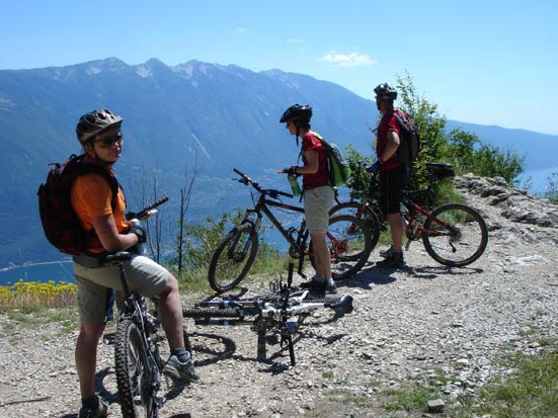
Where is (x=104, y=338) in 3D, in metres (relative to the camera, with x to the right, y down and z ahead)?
(-2.01, 1.50, 5.87)

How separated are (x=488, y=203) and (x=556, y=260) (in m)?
4.07

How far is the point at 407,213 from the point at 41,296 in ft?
19.7

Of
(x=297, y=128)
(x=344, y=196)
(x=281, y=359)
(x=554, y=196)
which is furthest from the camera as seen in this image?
(x=554, y=196)

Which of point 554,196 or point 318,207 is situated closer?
point 318,207

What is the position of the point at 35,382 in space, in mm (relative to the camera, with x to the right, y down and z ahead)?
(-2455, 1749, 5130)

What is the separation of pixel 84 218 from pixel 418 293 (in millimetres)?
4993

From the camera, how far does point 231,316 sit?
18.4 ft

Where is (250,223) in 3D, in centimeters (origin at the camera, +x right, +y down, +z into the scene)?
(-40, 20, 722)

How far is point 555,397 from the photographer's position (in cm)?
383

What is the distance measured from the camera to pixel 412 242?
9732 mm

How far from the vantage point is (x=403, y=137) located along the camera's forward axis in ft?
24.7

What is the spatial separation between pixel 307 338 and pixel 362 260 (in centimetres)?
247

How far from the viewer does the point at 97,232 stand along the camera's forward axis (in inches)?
132

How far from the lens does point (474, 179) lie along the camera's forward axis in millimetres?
13995

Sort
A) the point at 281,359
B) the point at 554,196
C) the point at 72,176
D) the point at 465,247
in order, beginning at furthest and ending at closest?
the point at 554,196, the point at 465,247, the point at 281,359, the point at 72,176

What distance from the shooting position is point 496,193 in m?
12.9

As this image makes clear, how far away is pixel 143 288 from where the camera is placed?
12.5 feet

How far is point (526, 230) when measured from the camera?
1020 centimetres

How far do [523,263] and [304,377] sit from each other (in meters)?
5.24

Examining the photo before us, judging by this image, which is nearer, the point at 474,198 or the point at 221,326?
the point at 221,326

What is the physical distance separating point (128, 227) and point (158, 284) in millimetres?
500
